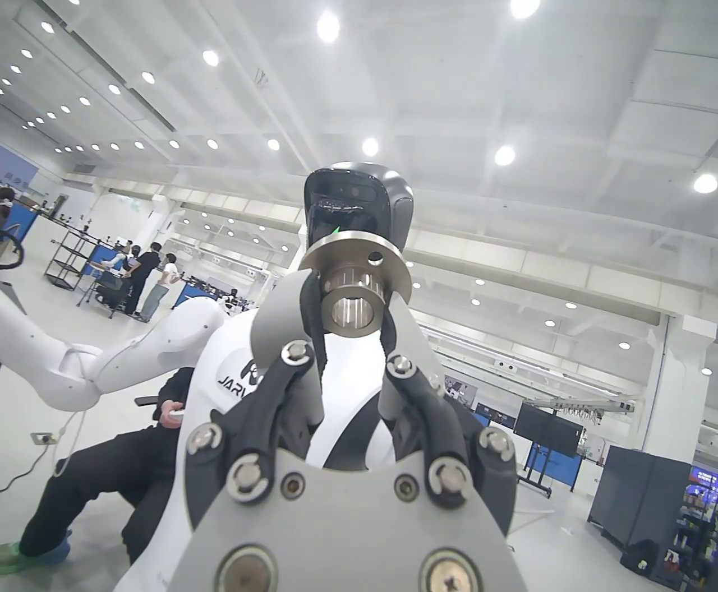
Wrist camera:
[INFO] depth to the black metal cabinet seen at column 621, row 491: 2986mm
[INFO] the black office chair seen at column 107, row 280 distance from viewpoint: 4308mm
